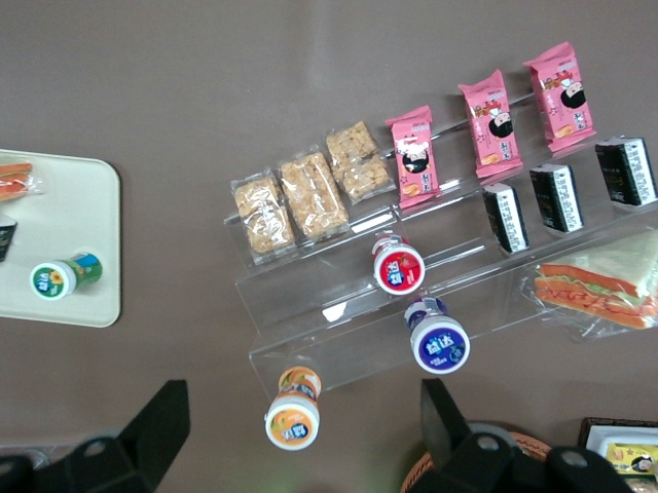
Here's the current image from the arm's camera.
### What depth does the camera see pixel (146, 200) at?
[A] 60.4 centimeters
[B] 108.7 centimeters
[A] 60.4 centimeters

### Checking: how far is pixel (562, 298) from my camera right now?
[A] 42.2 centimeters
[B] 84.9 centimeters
[A] 42.2 centimeters

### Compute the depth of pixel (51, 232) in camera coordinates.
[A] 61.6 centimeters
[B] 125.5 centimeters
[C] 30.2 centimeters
[A] 61.6 centimeters

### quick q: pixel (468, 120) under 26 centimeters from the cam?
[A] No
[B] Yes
[A] No

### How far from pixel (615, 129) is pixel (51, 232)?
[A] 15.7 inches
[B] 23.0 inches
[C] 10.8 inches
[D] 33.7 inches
[D] 33.7 inches

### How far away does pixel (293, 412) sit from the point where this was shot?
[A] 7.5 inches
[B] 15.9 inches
[B] 15.9 inches

